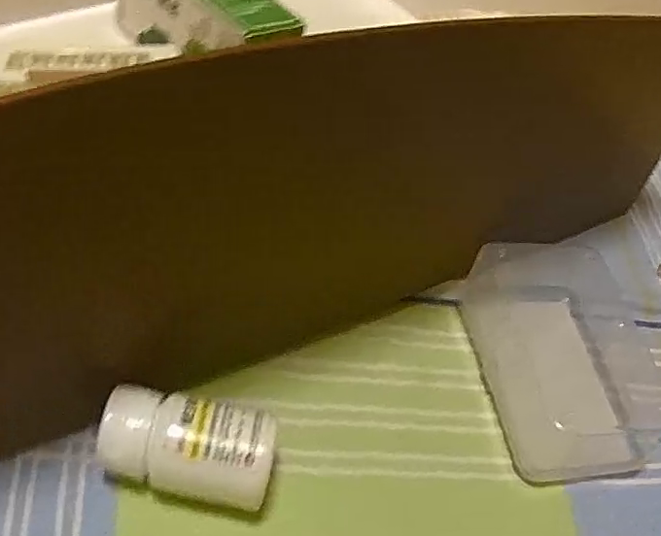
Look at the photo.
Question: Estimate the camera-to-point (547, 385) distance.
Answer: Roughly 26.0 cm.

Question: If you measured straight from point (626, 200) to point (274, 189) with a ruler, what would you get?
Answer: Roughly 22.2 cm.

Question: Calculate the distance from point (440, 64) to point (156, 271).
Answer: Roughly 8.8 cm.

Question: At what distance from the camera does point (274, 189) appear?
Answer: Roughly 17.7 cm.

